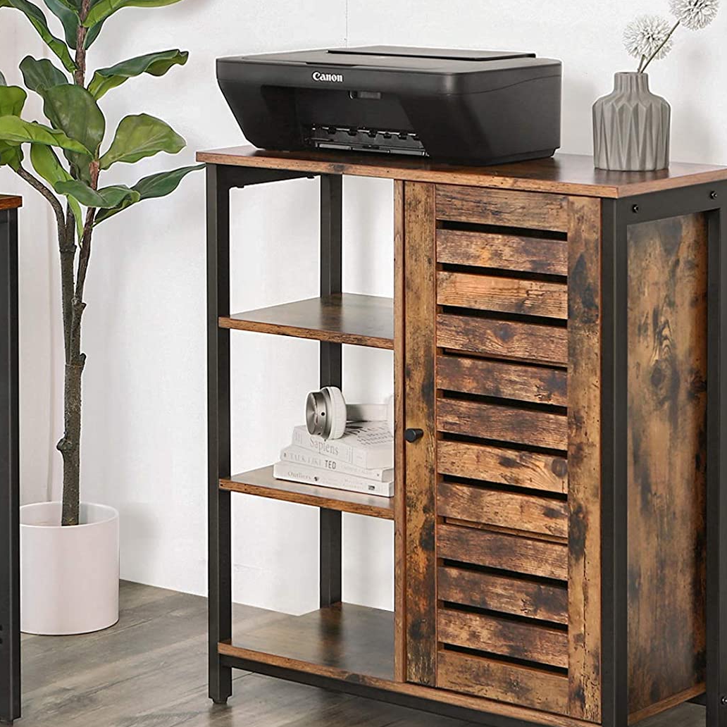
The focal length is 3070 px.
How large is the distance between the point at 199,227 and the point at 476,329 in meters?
1.89

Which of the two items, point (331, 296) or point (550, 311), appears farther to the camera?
point (331, 296)

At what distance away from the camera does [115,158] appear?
21.0 ft

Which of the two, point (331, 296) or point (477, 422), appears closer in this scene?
point (477, 422)

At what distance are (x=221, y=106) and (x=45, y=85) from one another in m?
0.55

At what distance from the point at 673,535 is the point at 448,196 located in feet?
2.37

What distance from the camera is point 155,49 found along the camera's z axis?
6985mm

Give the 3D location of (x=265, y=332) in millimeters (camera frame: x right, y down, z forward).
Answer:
(-182, -57, 5717)

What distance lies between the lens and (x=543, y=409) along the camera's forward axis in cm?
517

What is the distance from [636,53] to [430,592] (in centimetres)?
101

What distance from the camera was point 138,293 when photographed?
7.21 metres

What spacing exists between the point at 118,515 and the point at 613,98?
2335 mm

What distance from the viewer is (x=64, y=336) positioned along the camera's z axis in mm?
6905

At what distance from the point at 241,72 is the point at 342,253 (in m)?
0.95

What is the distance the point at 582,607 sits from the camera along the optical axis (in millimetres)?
5087

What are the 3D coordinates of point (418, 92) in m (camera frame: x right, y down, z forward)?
(0.09, -0.45, 5.12)

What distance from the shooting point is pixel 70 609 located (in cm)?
663

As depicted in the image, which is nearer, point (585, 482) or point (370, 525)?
point (585, 482)

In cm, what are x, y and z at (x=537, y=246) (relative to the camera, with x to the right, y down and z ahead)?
(28, -19, 504)

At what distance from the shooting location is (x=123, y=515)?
7.40 m

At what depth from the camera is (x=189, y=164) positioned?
6.96 metres
